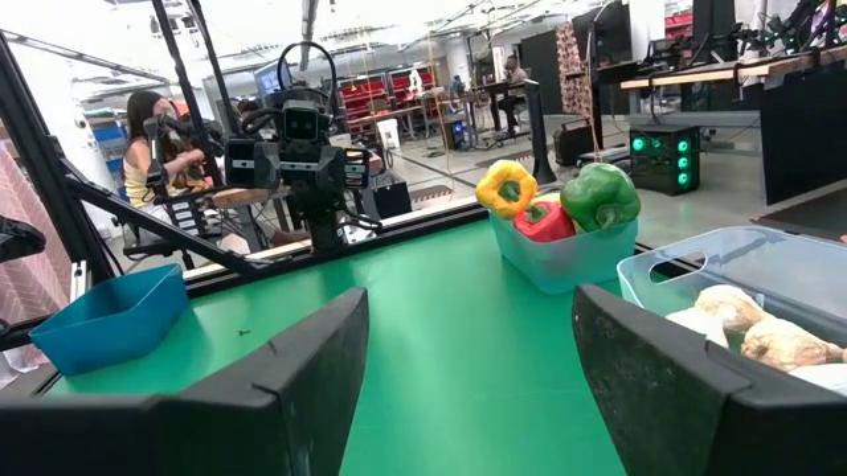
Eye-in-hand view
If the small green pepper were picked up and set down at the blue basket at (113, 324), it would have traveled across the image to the left.
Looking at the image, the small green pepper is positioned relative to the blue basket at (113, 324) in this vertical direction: up.
